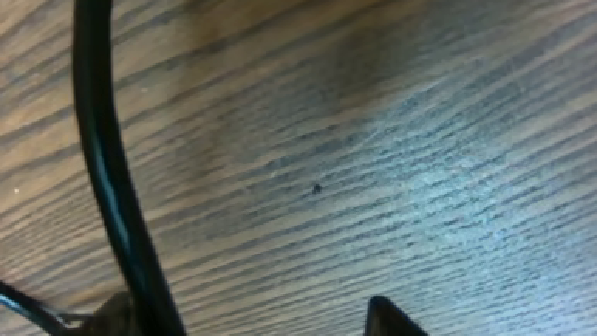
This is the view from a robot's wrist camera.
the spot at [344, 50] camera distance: 11.0 cm
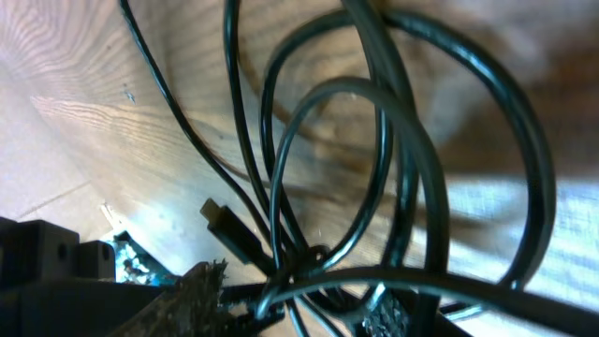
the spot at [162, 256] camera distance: 61.6 cm
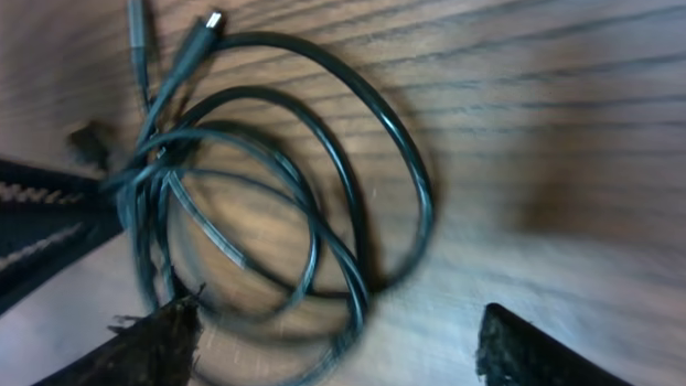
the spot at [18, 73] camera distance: 22.4 cm
